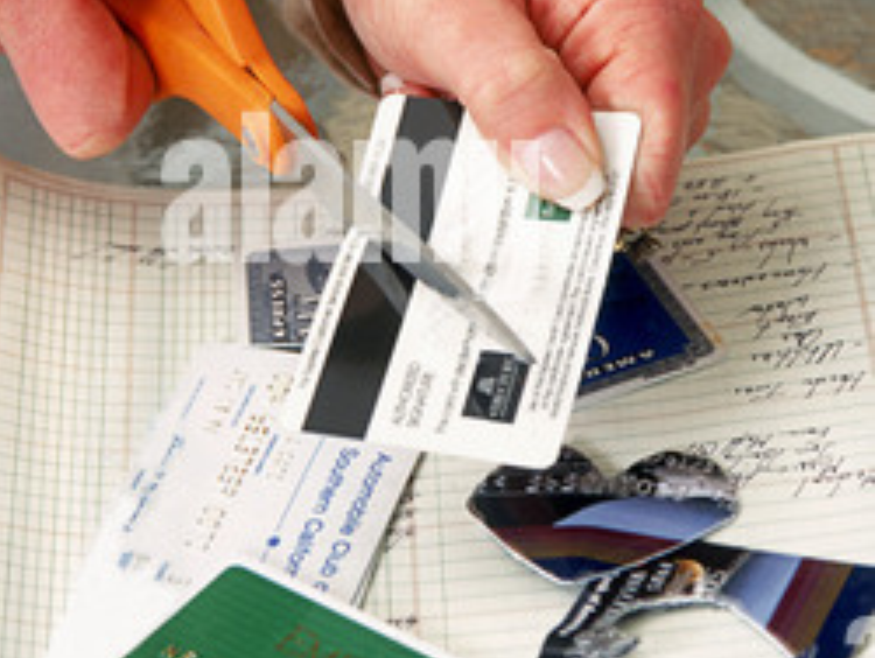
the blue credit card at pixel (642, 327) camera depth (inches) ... 22.1
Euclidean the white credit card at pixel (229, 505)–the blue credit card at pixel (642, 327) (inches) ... 3.7
